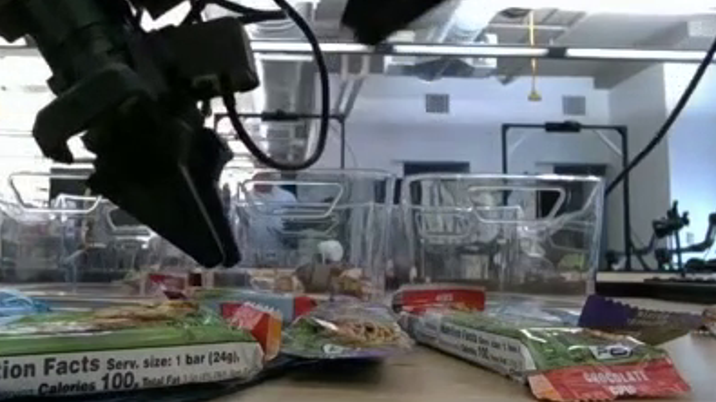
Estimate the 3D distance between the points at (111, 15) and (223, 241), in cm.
15.1
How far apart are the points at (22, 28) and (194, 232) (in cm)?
19.0
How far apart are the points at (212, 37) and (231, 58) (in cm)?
1.7
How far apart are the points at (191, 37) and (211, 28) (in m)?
0.012
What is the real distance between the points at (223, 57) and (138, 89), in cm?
8.2
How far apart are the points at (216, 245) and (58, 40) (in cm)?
15.2
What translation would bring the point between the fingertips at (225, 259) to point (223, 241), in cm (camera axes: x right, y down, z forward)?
-0.3, -0.9, 2.3
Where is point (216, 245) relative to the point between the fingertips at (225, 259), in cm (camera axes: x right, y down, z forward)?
-0.2, -1.0, -2.6
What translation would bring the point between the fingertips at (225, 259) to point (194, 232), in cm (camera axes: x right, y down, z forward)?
-1.4, -1.7, -2.7
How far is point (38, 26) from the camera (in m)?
0.350
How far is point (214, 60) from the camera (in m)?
0.331
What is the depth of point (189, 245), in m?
0.317
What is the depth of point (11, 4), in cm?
35.9
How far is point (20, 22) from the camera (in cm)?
37.8
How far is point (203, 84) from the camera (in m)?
0.352
